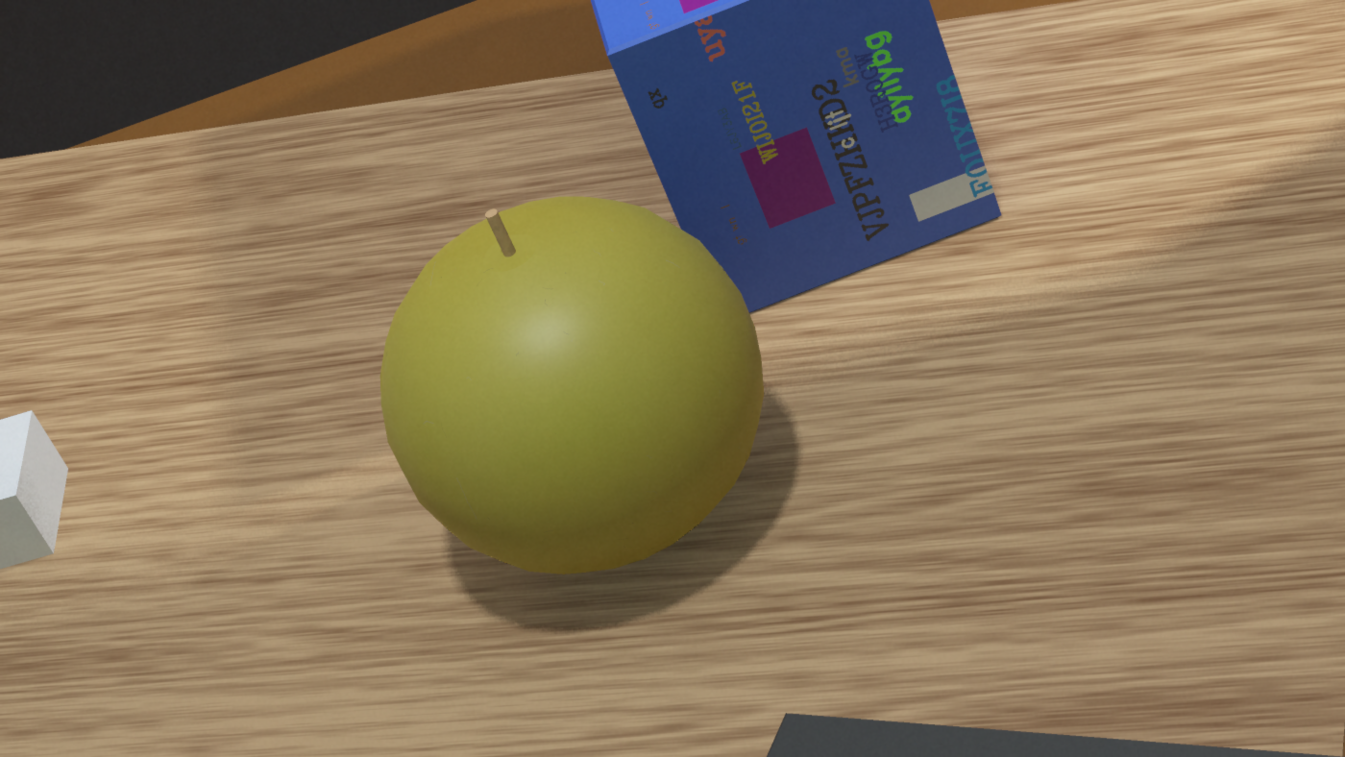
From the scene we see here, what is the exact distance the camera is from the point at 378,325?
718 millimetres

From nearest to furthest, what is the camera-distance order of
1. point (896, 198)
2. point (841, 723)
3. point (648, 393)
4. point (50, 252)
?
point (841, 723)
point (648, 393)
point (896, 198)
point (50, 252)

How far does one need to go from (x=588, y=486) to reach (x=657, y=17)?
107 mm

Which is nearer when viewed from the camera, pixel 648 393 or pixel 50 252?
pixel 648 393

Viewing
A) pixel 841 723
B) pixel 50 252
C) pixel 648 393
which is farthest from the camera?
pixel 50 252

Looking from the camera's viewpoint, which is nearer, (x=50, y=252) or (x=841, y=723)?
(x=841, y=723)

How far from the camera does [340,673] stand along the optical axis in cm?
63.0

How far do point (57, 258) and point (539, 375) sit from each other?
0.247 m

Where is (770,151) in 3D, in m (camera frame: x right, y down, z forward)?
(0.021, -0.048, 0.649)

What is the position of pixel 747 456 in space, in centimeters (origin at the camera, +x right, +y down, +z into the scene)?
(1.5, 1.6, 61.6)

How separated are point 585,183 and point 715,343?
0.487 ft

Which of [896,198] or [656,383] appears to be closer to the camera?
[656,383]

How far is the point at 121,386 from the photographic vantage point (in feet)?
2.407

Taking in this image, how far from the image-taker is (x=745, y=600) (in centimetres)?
60.7

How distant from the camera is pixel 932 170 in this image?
0.659m

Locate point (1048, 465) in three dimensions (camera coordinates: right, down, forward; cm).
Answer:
(7.5, 1.7, 60.7)

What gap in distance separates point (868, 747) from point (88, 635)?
0.793 feet

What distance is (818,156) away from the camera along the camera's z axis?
65.2 cm

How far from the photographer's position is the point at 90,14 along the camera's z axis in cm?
230.4

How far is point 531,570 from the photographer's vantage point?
24.08 inches

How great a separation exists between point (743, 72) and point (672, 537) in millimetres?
101

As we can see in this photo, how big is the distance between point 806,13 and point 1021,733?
20.4 centimetres

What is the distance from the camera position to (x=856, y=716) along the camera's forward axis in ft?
1.881
